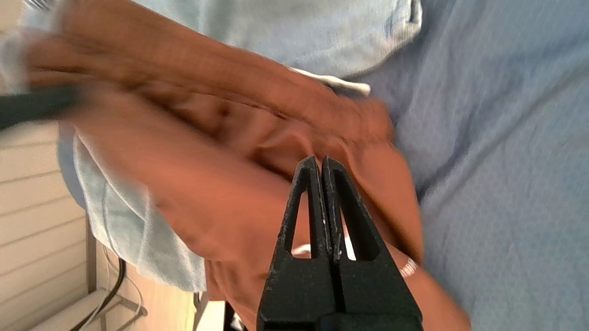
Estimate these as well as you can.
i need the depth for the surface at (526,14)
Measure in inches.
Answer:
9.2 inches
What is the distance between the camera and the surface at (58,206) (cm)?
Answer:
121.8 centimetres
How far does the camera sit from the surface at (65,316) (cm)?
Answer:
134.4 centimetres
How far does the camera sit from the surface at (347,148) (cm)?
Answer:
22.7 centimetres
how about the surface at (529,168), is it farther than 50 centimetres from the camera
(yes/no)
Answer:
No
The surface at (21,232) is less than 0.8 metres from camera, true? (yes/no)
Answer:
No
